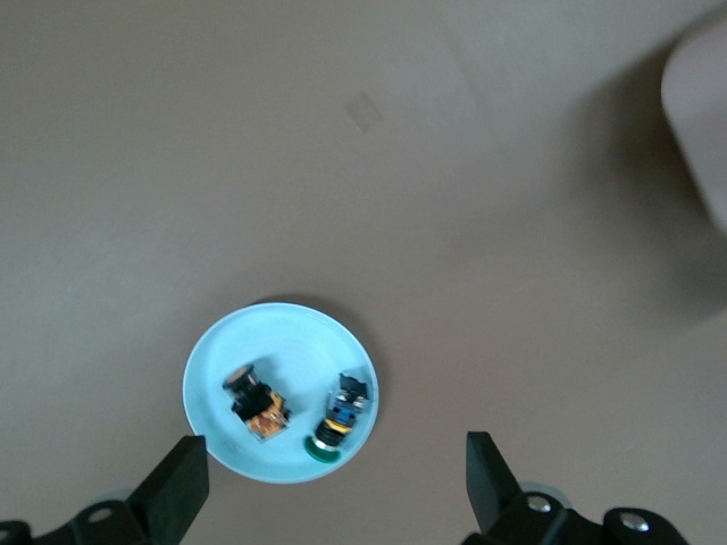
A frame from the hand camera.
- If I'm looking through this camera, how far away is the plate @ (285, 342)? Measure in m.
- About 0.426 m.
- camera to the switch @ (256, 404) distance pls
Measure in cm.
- 41.0 cm.
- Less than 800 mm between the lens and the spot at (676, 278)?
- Yes
